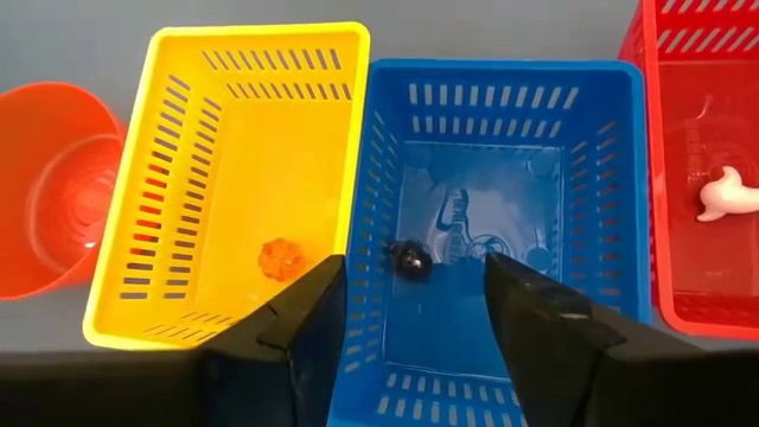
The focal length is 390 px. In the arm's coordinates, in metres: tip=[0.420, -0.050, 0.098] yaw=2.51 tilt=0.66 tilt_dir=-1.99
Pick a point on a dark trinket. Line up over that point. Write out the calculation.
Dark trinket: at (414, 257)
Where the gripper would land: (427, 300)
Offset right in the image ≈ -0.006 m
Offset up in the image ≈ 0.019 m
Image right, in the arm's axes = (cos(yaw), sin(yaw)) = (cos(2.51), sin(2.51)) = (-0.807, 0.590)
Image up, in the arm's axes = (-sin(yaw), cos(yaw)) = (-0.590, -0.807)
Move = offset right · image right + offset up · image up = -0.006 · (-0.807, 0.590) + 0.019 · (-0.590, -0.807) = (-0.006, -0.019) m
New position = tip + move = (0.420, -0.050) + (-0.006, -0.019) = (0.414, -0.069) m
Distance to move = √((-0.006)² + (-0.019)²) = 0.01992 m
Lined up already (within 0.02 m)? 0.01992 < 0.02, so yes
